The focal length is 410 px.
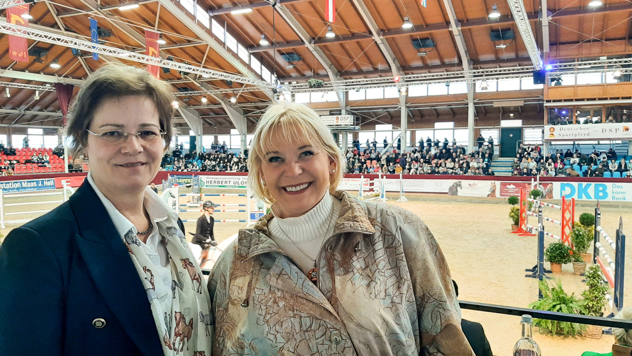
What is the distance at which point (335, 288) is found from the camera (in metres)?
1.32

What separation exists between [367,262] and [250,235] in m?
0.43

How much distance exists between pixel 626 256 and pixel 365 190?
1029cm

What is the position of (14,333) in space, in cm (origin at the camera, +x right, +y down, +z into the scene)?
(-73, 38, 100)

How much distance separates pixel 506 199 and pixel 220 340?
53.7 ft

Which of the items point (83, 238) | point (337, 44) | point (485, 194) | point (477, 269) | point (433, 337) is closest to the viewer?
point (83, 238)

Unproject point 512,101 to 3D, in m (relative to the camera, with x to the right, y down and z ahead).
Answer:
(10.32, -3.99, 21.59)

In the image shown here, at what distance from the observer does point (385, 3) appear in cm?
1634

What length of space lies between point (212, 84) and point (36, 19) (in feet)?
30.3

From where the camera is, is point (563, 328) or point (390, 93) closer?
point (563, 328)

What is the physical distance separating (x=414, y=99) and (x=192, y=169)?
1390 cm

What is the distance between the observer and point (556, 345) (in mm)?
4148

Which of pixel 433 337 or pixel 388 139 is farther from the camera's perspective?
pixel 388 139

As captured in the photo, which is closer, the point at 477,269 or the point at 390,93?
the point at 477,269

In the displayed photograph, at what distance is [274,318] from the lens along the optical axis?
1310mm

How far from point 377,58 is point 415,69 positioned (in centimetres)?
206

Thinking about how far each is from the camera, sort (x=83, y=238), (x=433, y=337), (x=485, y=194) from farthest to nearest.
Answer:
1. (x=485, y=194)
2. (x=433, y=337)
3. (x=83, y=238)

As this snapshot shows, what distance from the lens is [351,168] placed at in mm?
21547

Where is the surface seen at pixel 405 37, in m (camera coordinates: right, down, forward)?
(4.12, -6.46, 18.92)

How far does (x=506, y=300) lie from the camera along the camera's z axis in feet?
17.6

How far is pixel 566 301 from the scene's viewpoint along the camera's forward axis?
14.3 ft

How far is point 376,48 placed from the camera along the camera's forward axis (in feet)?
65.6

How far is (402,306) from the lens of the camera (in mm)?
1316
